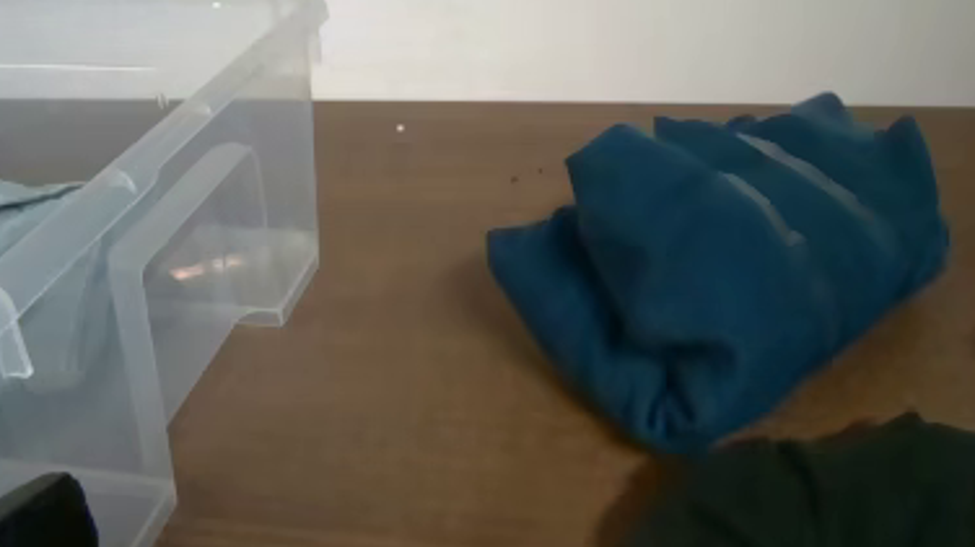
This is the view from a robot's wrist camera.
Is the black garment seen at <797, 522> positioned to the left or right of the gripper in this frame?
right
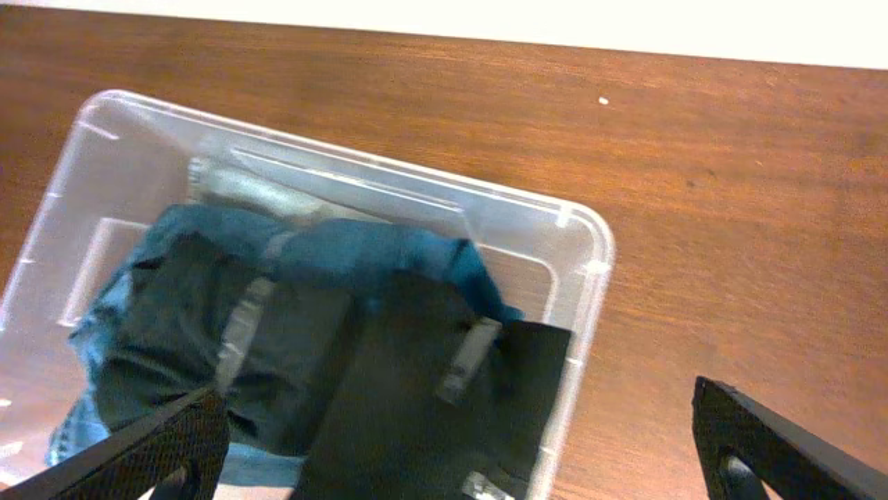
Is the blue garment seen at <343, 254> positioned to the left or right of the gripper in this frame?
left
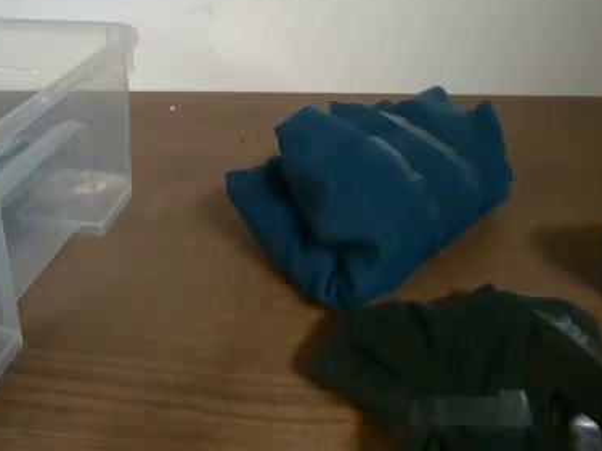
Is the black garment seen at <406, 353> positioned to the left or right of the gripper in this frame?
right
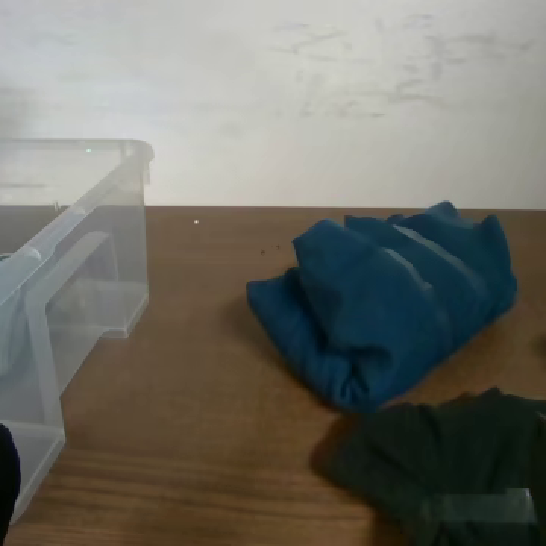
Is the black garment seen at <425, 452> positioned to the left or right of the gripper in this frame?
right
